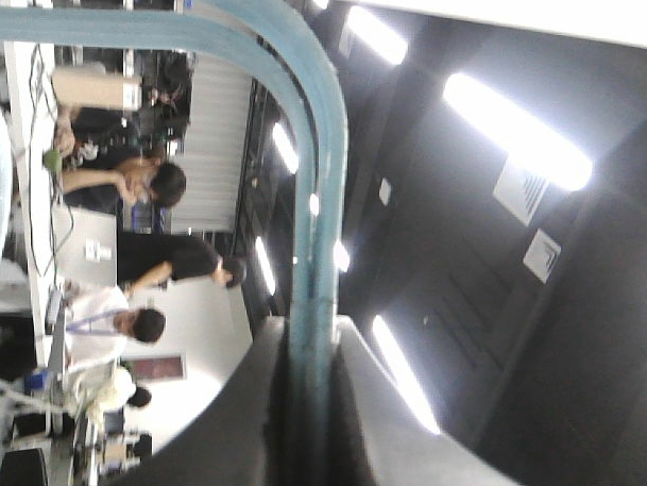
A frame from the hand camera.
**Question:** The surface at x=541, y=283 is how far from the camera? I need it in feet. No need to be exact. Digits only.
**Answer:** 10

**Question:** Say the depth of the surface at x=84, y=184. I need it in feet. No need to be exact. Digits only.
**Answer:** 7

**Question:** checking depth order, the surface at x=6, y=164 or the surface at x=58, y=76 nearer the camera?
**Answer:** surface at x=6, y=164

**Question:** Out of the surface at x=575, y=225 and the surface at x=377, y=433, which is closer in?
**Answer:** surface at x=377, y=433

**Question:** Are the camera and the surface at x=298, y=232 separated by more than 0.8 feet? (yes/no)
**Answer:** No

